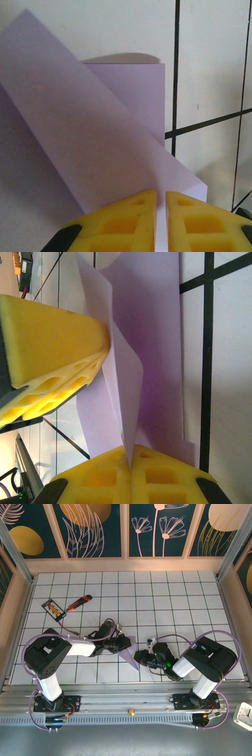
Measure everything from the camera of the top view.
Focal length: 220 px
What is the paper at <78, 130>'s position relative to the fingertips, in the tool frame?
1.1 inches to the left, then 1.4 inches up, then 0.2 inches back
